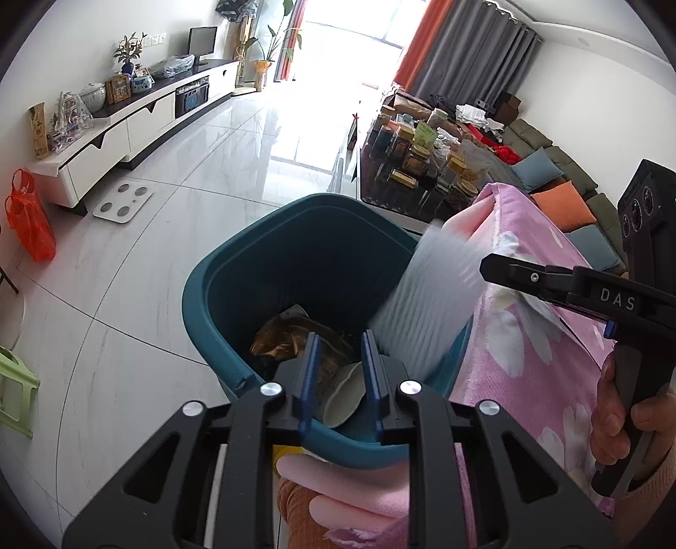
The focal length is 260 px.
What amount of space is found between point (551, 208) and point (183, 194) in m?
2.346

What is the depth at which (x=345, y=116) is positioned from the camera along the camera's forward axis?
2.396 meters

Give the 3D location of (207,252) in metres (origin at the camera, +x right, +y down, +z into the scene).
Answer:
(-0.534, -0.080, 0.939)

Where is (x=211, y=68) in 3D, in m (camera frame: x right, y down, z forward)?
(-1.041, -1.641, 1.410)

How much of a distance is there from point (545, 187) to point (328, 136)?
1.868 meters

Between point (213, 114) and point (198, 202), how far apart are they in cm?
125.6

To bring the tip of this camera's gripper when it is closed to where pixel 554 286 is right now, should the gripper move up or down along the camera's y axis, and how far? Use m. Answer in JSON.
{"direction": "up", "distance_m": 0.027}

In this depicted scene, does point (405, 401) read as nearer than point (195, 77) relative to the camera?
Yes

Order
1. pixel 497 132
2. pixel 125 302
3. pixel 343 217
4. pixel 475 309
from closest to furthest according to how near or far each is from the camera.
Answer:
1. pixel 475 309
2. pixel 343 217
3. pixel 125 302
4. pixel 497 132

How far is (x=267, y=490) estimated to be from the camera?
44 millimetres

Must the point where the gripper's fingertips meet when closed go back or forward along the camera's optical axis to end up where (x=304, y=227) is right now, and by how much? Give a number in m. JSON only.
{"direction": "forward", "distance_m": 0.114}

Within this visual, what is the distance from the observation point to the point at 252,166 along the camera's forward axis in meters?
1.383

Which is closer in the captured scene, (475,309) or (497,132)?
(475,309)

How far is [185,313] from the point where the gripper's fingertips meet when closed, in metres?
0.095

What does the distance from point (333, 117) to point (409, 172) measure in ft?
5.901

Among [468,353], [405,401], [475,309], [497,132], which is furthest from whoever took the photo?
[497,132]

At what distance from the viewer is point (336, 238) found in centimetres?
26.8

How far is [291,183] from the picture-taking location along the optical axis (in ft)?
4.549

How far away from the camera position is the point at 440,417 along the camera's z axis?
0.205 feet

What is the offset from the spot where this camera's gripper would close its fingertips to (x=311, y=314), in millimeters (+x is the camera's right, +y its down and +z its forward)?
(-39, 22, 215)

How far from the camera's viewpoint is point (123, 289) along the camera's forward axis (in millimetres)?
712

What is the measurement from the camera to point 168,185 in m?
1.085

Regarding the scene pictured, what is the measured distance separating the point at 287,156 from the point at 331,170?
0.307m

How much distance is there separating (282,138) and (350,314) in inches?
70.65

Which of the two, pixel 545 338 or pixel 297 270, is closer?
pixel 545 338

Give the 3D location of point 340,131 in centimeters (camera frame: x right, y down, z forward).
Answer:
(-0.7, -126.6, 209.2)

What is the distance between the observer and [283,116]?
1.984 meters
